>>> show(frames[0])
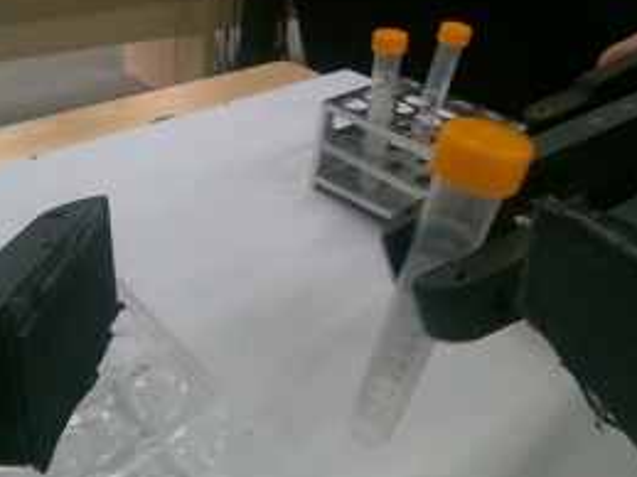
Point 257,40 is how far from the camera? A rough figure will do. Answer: 151 cm
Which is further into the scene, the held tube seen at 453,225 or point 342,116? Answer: point 342,116
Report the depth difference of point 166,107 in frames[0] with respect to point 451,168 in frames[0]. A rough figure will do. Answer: 42 cm
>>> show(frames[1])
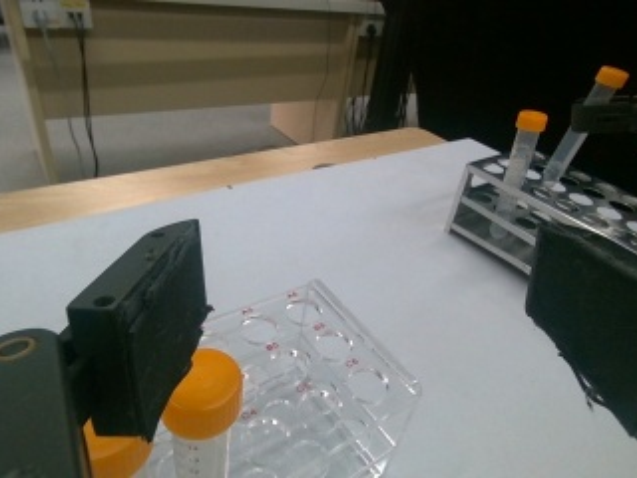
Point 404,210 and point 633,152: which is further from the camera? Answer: point 633,152
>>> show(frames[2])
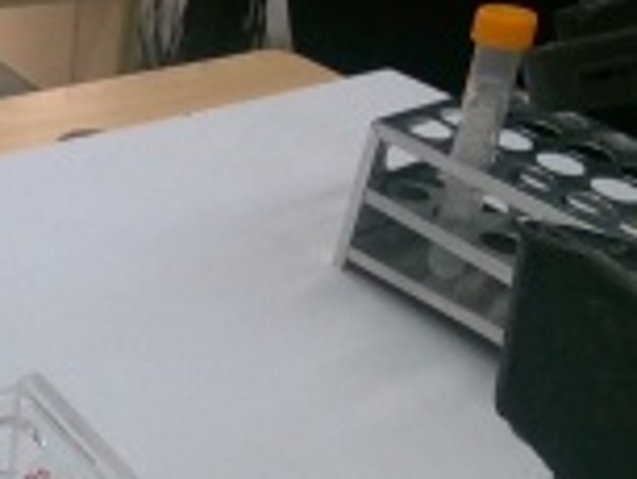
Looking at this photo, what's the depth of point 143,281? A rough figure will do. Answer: 38 cm
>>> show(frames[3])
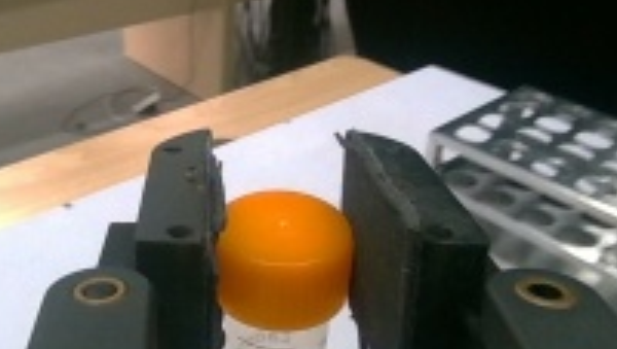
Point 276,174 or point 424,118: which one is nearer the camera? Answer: point 276,174
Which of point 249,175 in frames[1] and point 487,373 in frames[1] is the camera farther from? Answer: point 249,175 in frames[1]
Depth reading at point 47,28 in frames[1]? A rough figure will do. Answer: 121 cm
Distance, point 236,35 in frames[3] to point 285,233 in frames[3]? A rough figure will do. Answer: 184 cm
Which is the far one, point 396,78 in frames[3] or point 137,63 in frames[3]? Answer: point 137,63 in frames[3]
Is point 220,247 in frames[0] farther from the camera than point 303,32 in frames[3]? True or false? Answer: false
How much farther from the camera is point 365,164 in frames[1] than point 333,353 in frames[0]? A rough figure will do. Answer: 24 cm
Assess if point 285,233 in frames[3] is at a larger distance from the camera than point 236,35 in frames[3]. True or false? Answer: false
